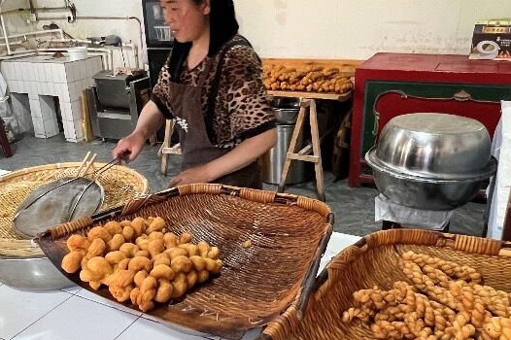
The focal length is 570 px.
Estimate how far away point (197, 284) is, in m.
0.979
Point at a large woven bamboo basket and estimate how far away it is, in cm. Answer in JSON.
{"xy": [245, 266], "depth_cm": 104.0}
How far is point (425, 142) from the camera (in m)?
1.430
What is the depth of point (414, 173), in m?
1.442
